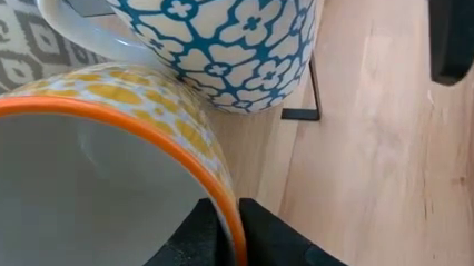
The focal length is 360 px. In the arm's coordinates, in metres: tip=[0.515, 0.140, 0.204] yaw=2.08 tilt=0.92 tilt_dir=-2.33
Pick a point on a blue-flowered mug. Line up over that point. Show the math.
Blue-flowered mug: at (210, 26)
Going straight down, the gripper lands at: (231, 211)
Error right in the image ~ 0.002 m
Error up in the image ~ 0.059 m
Image right, in the arm's axes = (cos(yaw), sin(yaw)) = (cos(2.08), sin(2.08)) = (-0.487, 0.873)
Image up, in the arm's axes = (-sin(yaw), cos(yaw)) = (-0.873, -0.487)
Move = error right * image right + error up * image up = 0.002 * (-0.487, 0.873) + 0.059 * (-0.873, -0.487) = (-0.052, -0.027) m
Goal = tip + move = (0.515, 0.140) + (-0.052, -0.027) = (0.463, 0.113) m
Length of the move = sqrt((-0.052)**2 + (-0.027)**2) = 0.059 m
Lined up before the move (within 0.02 m)? 0.059 >= 0.02, so no
